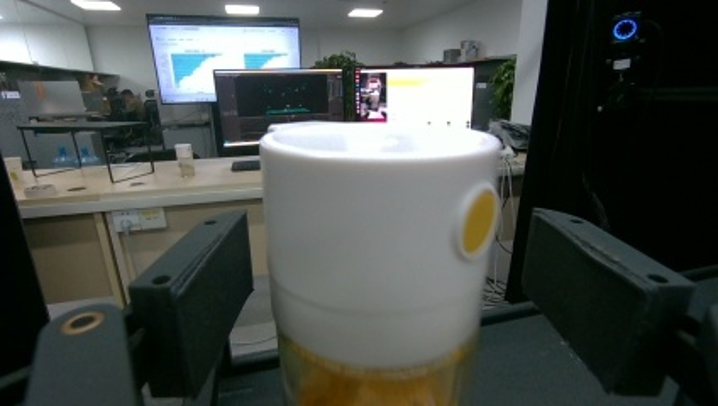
(1) Is the spot at [471, 95] less than 2 ft away from where the picture was taken?
Solution: no
(2) I need to know which of the spot at [134, 70] and the spot at [170, 88] is farther from the camera.
Solution: the spot at [134, 70]
(3) Find the distance between the spot at [561, 80] and the camera.
Solution: approximately 3.3 ft
(4) Depth to the spot at [417, 65], please.
Solution: approximately 5.3 ft
(5) Along the viewing direction, how far away is the spot at [549, 17]?
Solution: approximately 3.1 ft
(6) Could you estimate how far the spot at [55, 117] is from the camera?
Solution: approximately 11.8 ft
(7) Roughly how far is the spot at [55, 117] from the spot at [417, 65] in the actual scene?
Solution: approximately 12.6 ft
